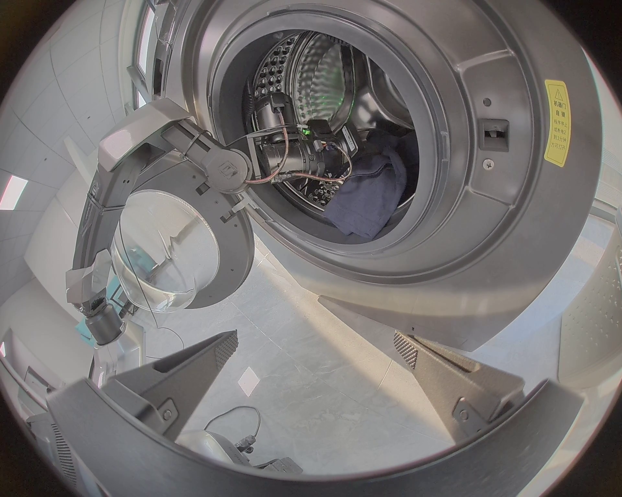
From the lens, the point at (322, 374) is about 41 cm away.
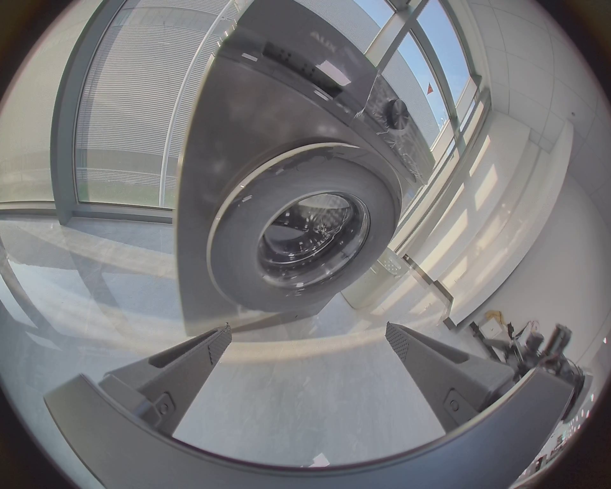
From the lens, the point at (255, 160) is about 21 cm away.
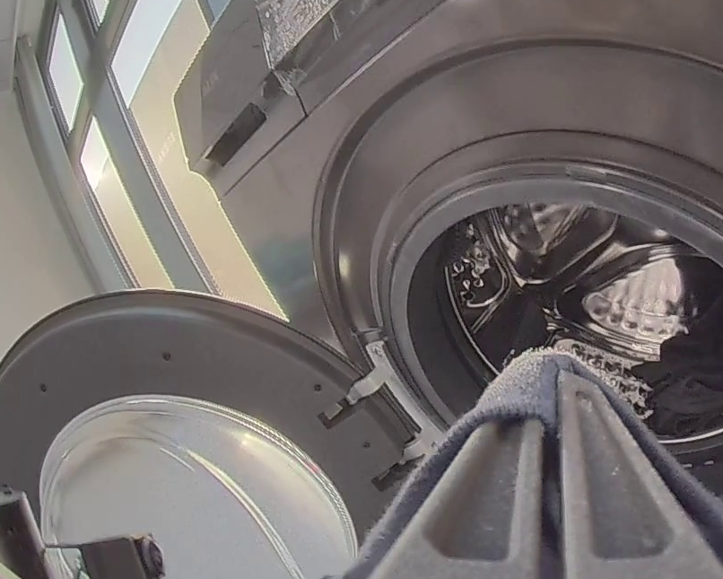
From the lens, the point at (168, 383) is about 42 cm away.
